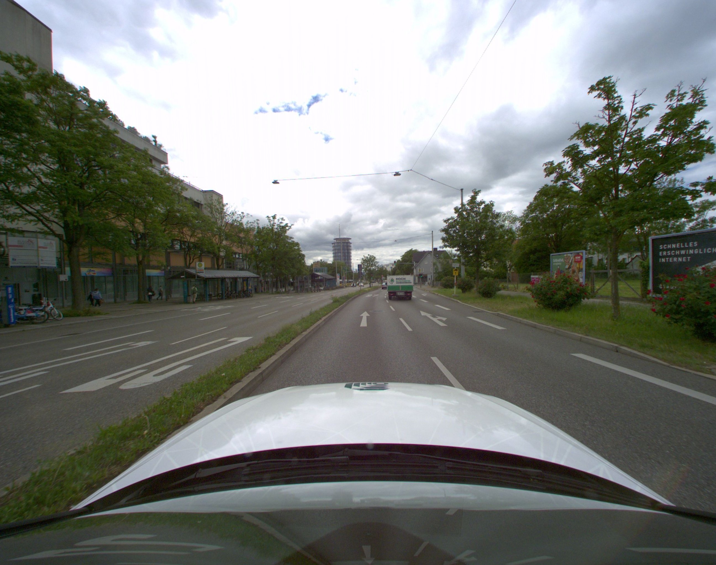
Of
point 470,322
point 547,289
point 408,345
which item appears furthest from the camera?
point 547,289

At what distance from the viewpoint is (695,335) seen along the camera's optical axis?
581 centimetres

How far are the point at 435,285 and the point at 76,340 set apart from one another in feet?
162

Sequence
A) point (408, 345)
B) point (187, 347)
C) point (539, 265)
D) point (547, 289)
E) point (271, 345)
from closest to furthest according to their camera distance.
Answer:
point (271, 345)
point (408, 345)
point (187, 347)
point (547, 289)
point (539, 265)

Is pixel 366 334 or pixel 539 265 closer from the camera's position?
pixel 366 334

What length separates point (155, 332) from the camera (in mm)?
10053

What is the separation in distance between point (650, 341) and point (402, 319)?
274 inches

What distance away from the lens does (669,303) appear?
583cm

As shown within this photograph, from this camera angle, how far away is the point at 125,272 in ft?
97.1

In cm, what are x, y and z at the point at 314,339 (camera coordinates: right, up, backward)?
(-131, -157, -721)

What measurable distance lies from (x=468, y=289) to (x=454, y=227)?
22.8ft

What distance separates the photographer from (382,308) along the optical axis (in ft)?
51.4

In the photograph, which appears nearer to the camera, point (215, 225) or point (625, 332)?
point (625, 332)

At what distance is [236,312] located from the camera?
54.8 ft

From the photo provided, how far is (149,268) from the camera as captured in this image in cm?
3085

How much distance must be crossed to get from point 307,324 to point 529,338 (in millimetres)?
6276

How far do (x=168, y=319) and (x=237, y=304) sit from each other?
10.9 m

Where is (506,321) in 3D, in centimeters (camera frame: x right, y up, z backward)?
(531, -149, -994)

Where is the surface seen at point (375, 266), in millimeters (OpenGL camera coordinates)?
(2647, 3061, -56948)

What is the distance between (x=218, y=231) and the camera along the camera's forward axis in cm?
3904

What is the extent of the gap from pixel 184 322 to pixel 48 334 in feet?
15.2

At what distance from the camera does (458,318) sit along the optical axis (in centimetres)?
1113

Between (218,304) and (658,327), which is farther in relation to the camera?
(218,304)
